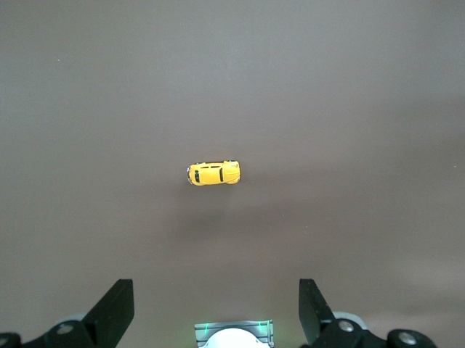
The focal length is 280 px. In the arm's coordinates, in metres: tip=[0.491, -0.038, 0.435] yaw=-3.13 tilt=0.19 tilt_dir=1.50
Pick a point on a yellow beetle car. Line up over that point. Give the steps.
Yellow beetle car: pixel (207, 173)
Where the gripper would land: (232, 149)
Error right in the picture ≈ -0.051 m
Error up in the picture ≈ -0.042 m
Picture right, in the arm's axes = (cos(yaw), sin(yaw)) = (cos(-3.13), sin(-3.13)) = (-1.000, -0.012)
Picture up, in the arm's axes = (-sin(yaw), cos(yaw)) = (0.012, -1.000)
Move = error right × picture right + error up × picture up = -0.051 × (-1.000, -0.012) + (-0.042) × (0.012, -1.000) = (0.050, 0.043) m
Goal = tip + move = (0.491, -0.038) + (0.050, 0.043) = (0.541, 0.005) m
Distance to move = √(0.050² + 0.043²) = 0.066 m
Lined up already (within 0.02 m)? 0.066 ≥ 0.02, so no
